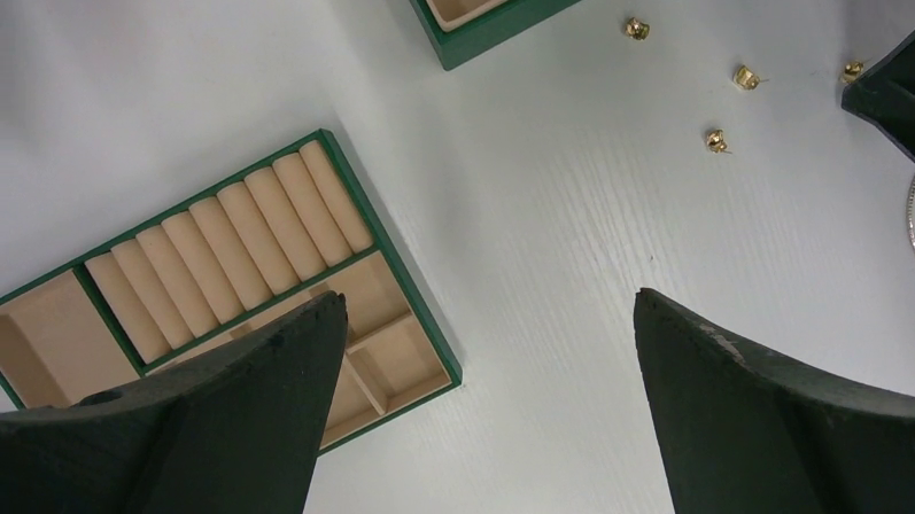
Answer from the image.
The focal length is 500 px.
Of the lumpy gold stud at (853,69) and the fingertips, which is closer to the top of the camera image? the lumpy gold stud at (853,69)
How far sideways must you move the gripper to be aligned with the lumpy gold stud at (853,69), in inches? right by 8.2
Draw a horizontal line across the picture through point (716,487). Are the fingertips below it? no
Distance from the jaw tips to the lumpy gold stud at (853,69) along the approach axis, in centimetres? 17.1
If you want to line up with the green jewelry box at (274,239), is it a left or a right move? left
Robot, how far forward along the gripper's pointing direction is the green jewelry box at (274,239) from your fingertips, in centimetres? 8.7
